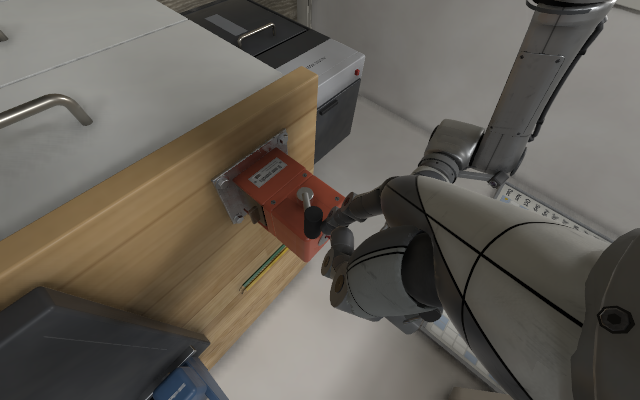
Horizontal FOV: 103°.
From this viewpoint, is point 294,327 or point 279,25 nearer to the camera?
point 294,327

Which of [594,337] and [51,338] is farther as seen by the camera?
[51,338]

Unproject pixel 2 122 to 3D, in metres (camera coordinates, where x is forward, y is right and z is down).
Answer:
(0.229, -0.283, -0.069)

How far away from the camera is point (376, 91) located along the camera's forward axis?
1318mm

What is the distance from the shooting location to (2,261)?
17.5cm

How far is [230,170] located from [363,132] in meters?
1.054

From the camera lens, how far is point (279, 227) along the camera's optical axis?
285 millimetres

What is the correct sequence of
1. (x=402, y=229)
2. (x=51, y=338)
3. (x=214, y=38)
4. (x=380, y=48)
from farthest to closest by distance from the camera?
1. (x=380, y=48)
2. (x=214, y=38)
3. (x=51, y=338)
4. (x=402, y=229)

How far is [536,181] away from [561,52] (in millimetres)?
1033

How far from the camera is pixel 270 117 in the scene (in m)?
0.288

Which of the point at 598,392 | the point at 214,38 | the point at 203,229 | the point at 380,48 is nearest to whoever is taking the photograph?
the point at 598,392

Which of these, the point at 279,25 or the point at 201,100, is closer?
the point at 201,100

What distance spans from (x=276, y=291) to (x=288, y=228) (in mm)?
571

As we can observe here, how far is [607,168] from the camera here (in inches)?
35.40

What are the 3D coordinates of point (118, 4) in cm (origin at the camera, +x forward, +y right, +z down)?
(43.3, -33.8, -32.8)

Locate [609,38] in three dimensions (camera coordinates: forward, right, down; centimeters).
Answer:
(71.4, 80.3, -44.8)

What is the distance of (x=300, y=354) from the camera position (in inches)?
29.04

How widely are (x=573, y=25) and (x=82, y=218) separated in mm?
476

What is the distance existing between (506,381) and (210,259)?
14.59 inches

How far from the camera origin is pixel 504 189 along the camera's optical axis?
108.8 cm

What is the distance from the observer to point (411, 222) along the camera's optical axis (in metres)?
0.094

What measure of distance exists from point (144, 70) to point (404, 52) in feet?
3.514

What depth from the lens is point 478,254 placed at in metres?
0.062
